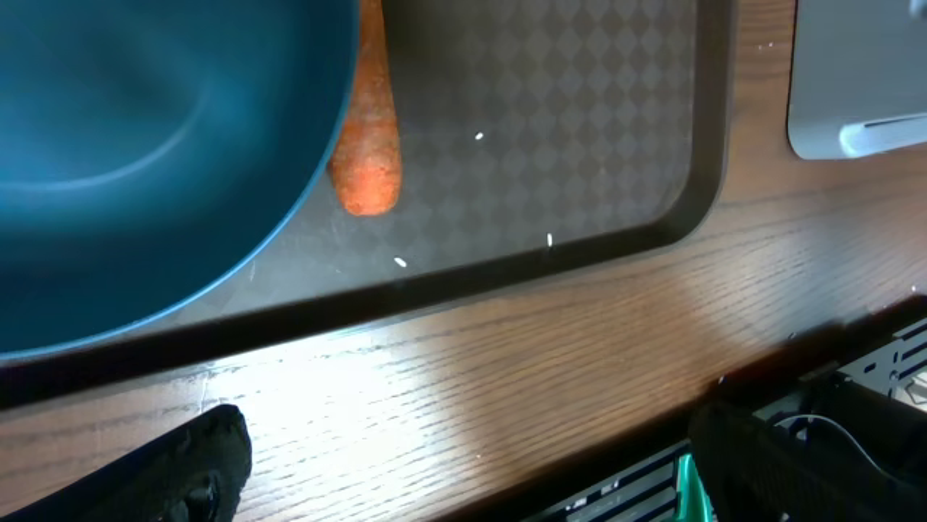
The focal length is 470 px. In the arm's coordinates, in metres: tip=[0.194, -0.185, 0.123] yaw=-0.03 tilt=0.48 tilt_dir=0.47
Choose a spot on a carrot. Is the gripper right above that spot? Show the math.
Carrot: pixel (365, 160)
Spot straight below the gripper: (343, 275)
Offset right in the image ≈ 0.005 m
Offset up in the image ≈ 0.051 m
Image right, in the arm's axes = (cos(yaw), sin(yaw)) = (cos(-0.03), sin(-0.03)) = (1.000, -0.030)
Image up, in the arm's axes = (-sin(yaw), cos(yaw)) = (0.030, 1.000)
Move = offset right * image right + offset up * image up = 0.005 * (1.000, -0.030) + 0.051 * (0.030, 1.000) = (0.007, 0.051) m
Target = tip + move = (0.194, -0.185) + (0.007, 0.051) = (0.201, -0.134) m
Length of the move = sqrt(0.007^2 + 0.051^2) = 0.051 m
Lined up (within 0.02 m)? 0.051 >= 0.02, so no
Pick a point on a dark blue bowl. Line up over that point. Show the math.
Dark blue bowl: pixel (175, 96)
Spot straight below the gripper: (343, 275)
Offset right in the image ≈ -0.057 m
Offset up in the image ≈ 0.073 m
Image right, in the arm's axes = (cos(yaw), sin(yaw)) = (cos(-0.03), sin(-0.03)) = (1.000, -0.030)
Image up, in the arm's axes = (-sin(yaw), cos(yaw)) = (0.030, 1.000)
Move = offset right * image right + offset up * image up = -0.057 * (1.000, -0.030) + 0.073 * (0.030, 1.000) = (-0.055, 0.075) m
Target = tip + move = (0.194, -0.185) + (-0.055, 0.075) = (0.139, -0.110) m
Length of the move = sqrt((-0.055)^2 + 0.075^2) = 0.093 m
Lined up to begin with (within 0.02 m)? 0.093 >= 0.02, so no
